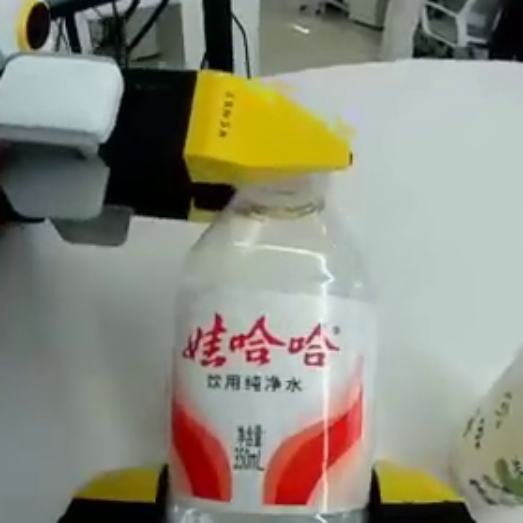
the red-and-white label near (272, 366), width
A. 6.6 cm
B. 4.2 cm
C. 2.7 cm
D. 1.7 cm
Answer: B
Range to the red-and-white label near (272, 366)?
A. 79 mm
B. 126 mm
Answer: A
